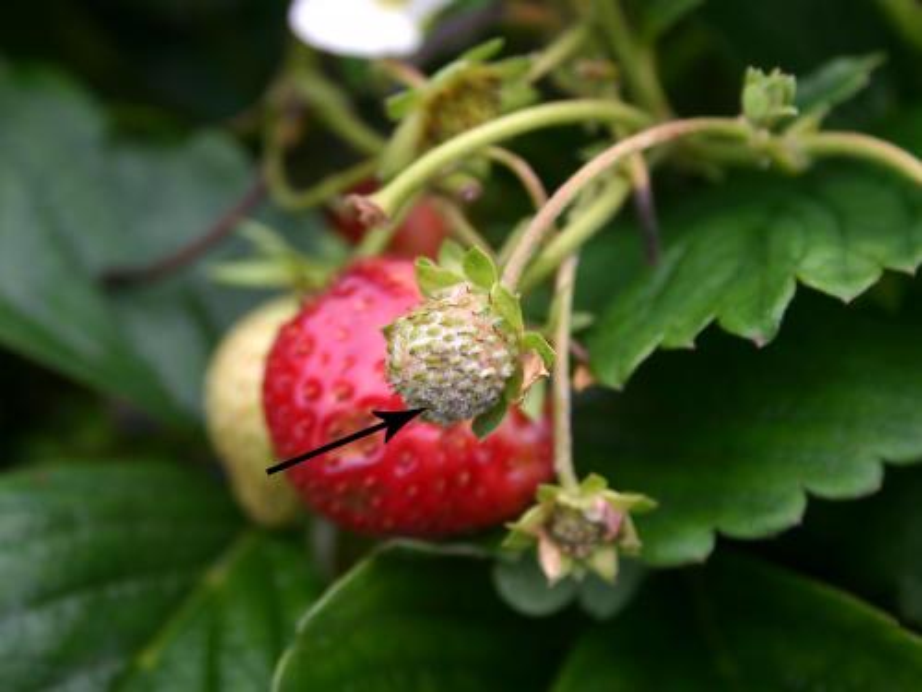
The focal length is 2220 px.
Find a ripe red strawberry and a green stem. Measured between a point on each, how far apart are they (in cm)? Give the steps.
Ripe red strawberry: at (419, 454), depth: about 22.3 cm
Green stem: at (495, 137), depth: about 21.8 cm
Gap across the image: about 3.2 cm
Depth gap = 22.3 - 21.8 = 0.5 cm
Total distance = sqrt(gap across the image^2 + depth gap^2) = sqrt(3.2^2 + 0.5^2) = 3.2 cm
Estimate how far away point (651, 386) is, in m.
0.25
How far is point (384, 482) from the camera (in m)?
0.23
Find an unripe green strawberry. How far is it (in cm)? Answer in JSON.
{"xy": [248, 414], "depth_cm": 25.5}
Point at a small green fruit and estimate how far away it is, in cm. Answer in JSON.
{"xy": [452, 355], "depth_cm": 19.6}
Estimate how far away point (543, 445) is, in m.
0.23
